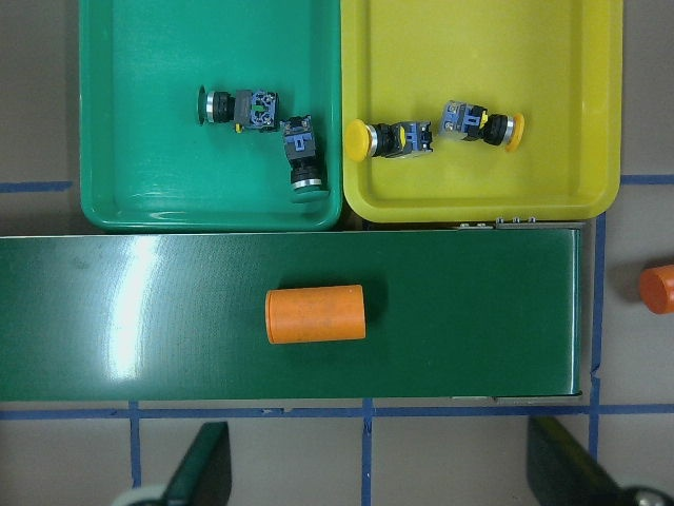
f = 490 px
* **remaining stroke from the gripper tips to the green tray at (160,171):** 0.347 meters
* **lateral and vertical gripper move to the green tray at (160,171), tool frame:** Left: 0.193 meters; up: 0.103 meters
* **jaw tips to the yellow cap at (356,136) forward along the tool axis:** 0.296 meters
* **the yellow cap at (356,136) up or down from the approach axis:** Up
